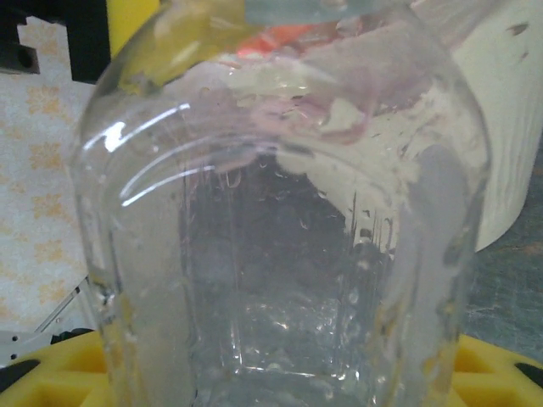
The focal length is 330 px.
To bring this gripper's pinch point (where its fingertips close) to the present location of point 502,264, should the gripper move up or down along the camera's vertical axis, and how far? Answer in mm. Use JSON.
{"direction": "down", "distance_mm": 30}

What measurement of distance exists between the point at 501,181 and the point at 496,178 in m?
0.010

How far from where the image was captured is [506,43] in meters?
0.172

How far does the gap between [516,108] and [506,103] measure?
0.017 meters

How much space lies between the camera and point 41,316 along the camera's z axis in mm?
673

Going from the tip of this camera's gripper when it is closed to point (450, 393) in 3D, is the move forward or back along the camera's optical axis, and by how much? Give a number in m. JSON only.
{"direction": "back", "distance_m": 0.037}

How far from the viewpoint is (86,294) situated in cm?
66.1

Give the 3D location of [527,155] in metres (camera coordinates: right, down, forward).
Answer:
(0.209, -0.037, 0.272)

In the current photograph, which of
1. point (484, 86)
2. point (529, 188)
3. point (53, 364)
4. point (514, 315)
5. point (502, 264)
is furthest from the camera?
point (529, 188)

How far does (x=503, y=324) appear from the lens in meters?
0.310

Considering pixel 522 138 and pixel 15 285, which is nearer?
pixel 522 138

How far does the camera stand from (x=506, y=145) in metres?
0.241

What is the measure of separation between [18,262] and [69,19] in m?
0.660

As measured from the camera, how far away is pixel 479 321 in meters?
0.320

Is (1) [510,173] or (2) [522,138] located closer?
(2) [522,138]

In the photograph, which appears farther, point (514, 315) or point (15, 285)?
point (15, 285)

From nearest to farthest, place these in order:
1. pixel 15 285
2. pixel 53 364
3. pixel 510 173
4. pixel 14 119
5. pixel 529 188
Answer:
pixel 53 364
pixel 510 173
pixel 529 188
pixel 14 119
pixel 15 285

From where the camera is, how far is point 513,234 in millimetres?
350

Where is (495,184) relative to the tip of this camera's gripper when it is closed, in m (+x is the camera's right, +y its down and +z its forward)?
(0.182, -0.049, 0.178)

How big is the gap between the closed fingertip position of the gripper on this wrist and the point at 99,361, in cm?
4.5

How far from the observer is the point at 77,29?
0.118m

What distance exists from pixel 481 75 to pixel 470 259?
0.236 m

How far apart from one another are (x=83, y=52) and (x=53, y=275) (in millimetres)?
687

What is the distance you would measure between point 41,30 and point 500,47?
2.020 feet

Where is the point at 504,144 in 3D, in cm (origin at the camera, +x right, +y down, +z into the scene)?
(16.7, -4.1, 23.9)

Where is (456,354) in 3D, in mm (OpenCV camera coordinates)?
(37, 31, 66)

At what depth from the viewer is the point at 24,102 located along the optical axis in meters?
0.530
